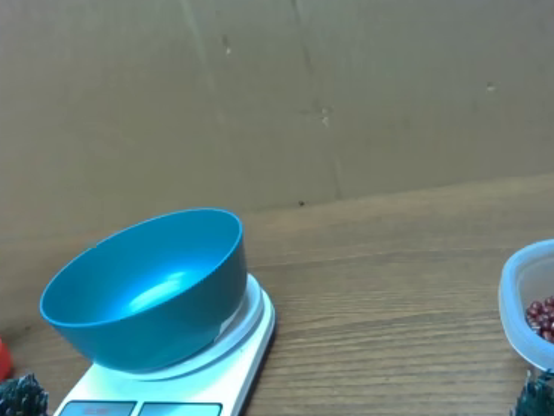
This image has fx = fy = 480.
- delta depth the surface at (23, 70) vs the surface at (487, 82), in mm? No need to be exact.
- About 172 millimetres
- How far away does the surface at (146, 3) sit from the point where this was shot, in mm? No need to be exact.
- About 599 millimetres
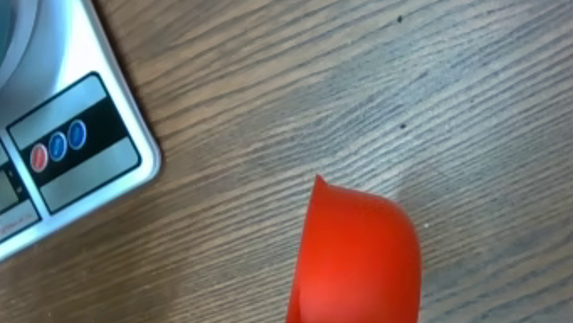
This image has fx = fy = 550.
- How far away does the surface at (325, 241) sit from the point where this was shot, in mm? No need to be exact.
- About 127 millimetres
